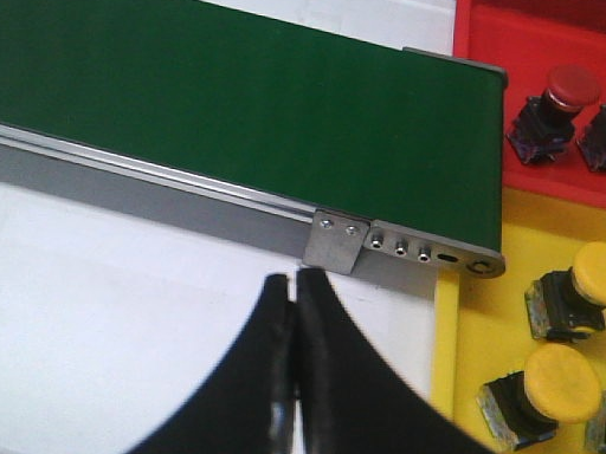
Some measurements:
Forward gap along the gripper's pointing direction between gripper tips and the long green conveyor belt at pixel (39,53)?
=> 0.295 metres
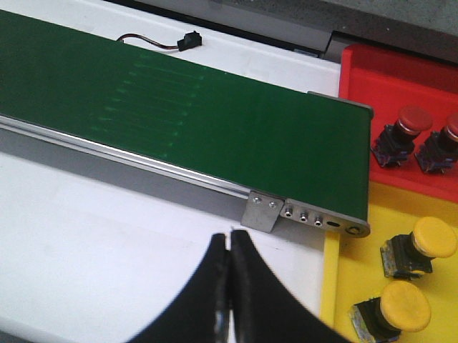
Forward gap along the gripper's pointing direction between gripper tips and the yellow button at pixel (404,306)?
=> 0.118 metres
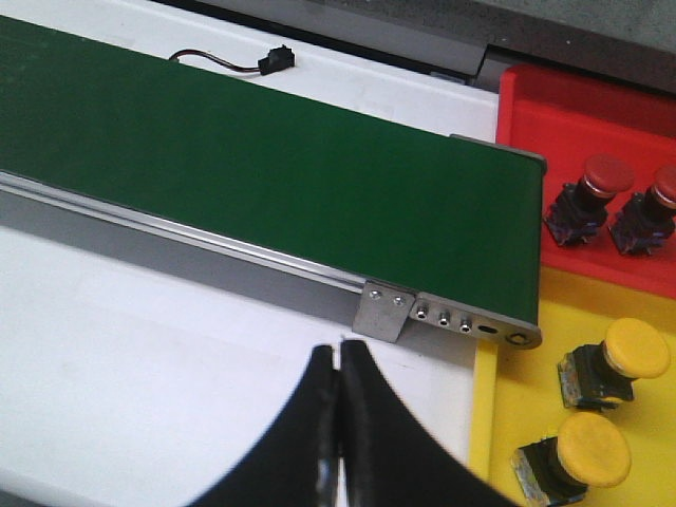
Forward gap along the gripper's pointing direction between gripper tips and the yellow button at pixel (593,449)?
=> 0.120 metres
